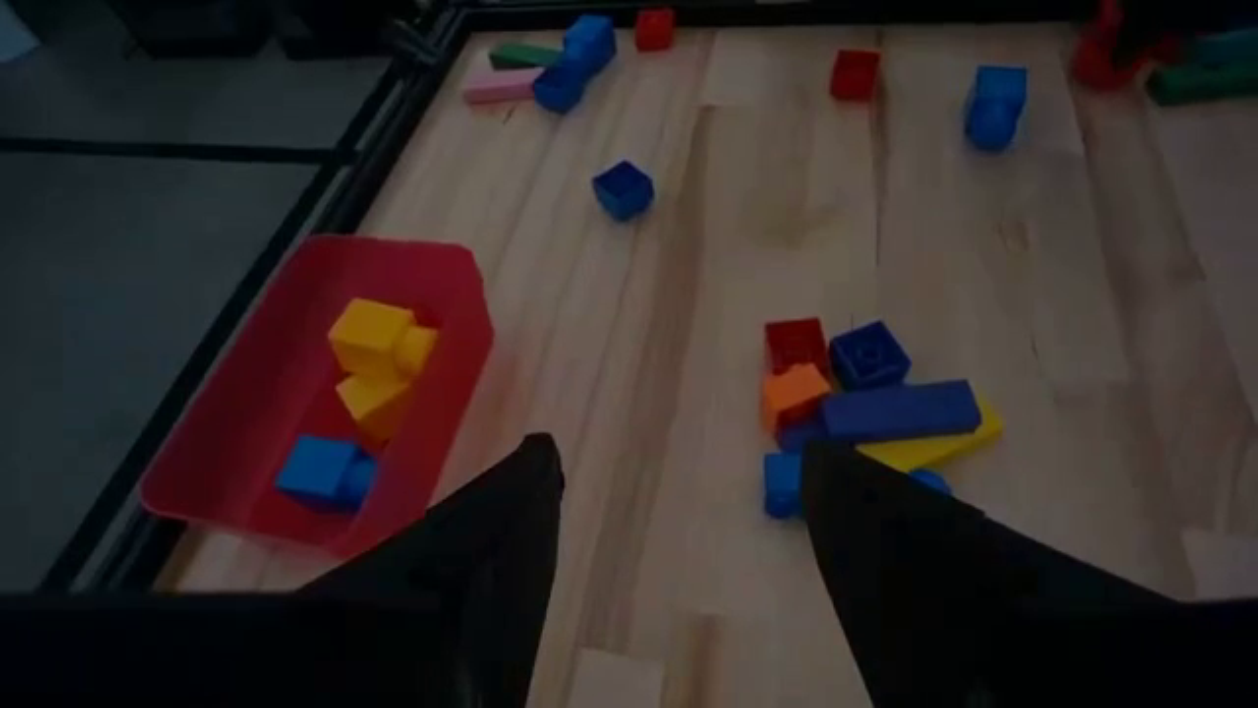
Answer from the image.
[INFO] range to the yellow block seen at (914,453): 0.325 metres
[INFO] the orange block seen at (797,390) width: 0.026 metres
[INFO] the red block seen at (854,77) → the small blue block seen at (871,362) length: 0.267 metres
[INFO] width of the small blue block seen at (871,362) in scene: 0.039 metres
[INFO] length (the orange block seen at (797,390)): 0.037 metres
